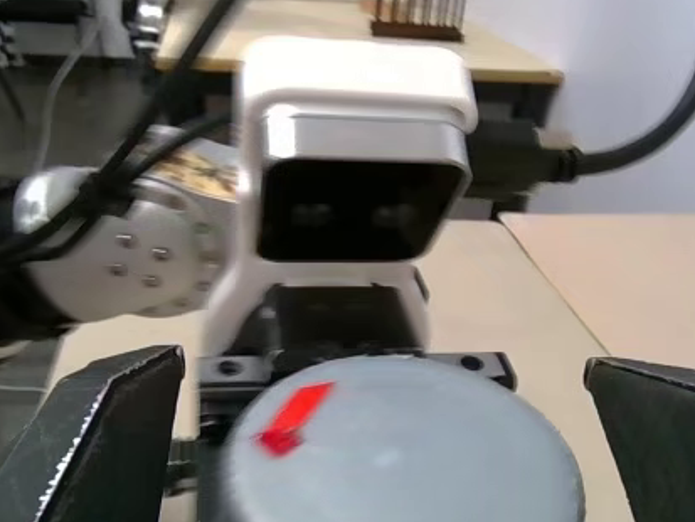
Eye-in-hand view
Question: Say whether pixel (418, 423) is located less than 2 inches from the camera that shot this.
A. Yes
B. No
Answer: B. No

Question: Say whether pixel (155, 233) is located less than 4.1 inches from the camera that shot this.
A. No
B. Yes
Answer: A. No

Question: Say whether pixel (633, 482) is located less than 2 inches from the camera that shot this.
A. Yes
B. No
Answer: B. No

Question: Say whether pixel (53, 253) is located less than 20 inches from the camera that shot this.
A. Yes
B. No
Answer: A. Yes

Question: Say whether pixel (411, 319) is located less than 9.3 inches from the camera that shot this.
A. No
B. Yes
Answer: B. Yes

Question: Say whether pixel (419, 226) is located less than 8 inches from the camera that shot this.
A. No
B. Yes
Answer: B. Yes

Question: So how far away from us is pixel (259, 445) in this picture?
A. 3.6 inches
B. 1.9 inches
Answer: A. 3.6 inches

